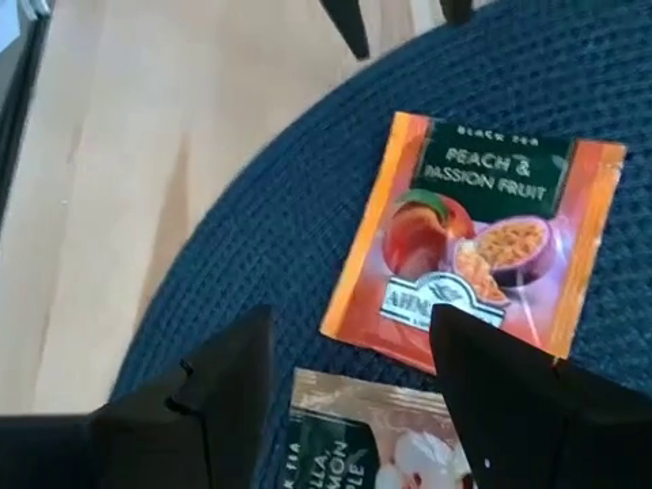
[request] Give me the depth of the pale sachet at (366, 442).
[reply] Looks like 12.0 cm.
[request] what depth is the point at (188, 386) at
[reply] 6.4 cm from the camera.
[request] what depth is the point at (385, 288) at
[reply] Roughly 13.2 cm.
